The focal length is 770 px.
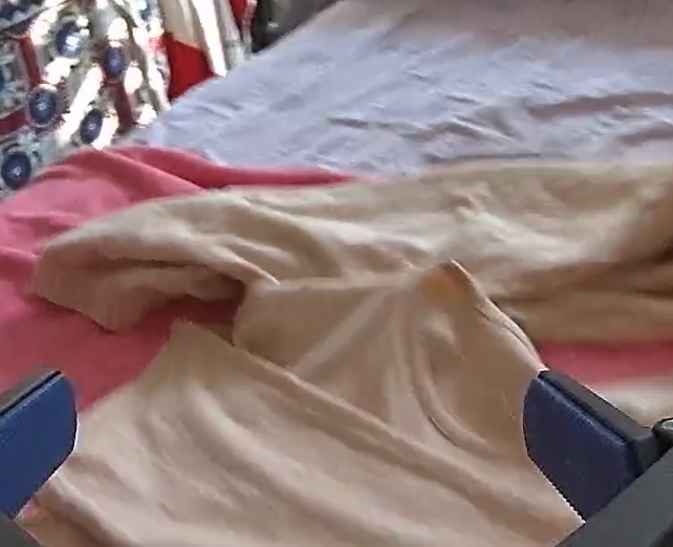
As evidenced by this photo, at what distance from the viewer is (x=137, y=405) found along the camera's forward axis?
407 millimetres

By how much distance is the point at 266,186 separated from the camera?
0.583 m

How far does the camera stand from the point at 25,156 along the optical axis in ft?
4.945

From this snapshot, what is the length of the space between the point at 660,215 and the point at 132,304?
0.314m

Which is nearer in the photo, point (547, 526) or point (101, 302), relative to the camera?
point (547, 526)

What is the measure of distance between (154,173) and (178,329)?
20.1 cm

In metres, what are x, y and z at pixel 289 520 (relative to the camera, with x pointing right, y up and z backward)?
(-0.020, -0.108, -0.332)

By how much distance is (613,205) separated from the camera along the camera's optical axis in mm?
466

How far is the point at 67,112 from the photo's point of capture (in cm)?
156.5

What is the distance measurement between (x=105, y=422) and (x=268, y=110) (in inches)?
16.11

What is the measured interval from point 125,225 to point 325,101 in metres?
0.312

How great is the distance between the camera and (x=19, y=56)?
143.7 cm

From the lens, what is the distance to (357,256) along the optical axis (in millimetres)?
450

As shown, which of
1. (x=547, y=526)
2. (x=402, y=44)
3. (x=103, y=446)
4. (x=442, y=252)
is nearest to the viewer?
(x=547, y=526)

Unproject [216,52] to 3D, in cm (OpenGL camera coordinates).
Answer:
(-28.3, 52.0, -179.6)

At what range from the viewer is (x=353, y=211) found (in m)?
0.505

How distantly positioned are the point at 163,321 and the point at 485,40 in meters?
0.500

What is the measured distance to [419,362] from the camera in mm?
393

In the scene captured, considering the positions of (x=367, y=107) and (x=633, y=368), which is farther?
(x=367, y=107)

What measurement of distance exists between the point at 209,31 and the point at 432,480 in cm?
160.8

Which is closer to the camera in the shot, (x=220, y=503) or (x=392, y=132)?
(x=220, y=503)

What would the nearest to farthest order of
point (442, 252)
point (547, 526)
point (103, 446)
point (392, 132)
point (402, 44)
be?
1. point (547, 526)
2. point (103, 446)
3. point (442, 252)
4. point (392, 132)
5. point (402, 44)

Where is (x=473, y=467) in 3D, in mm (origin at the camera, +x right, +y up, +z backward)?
(61, -88, -343)
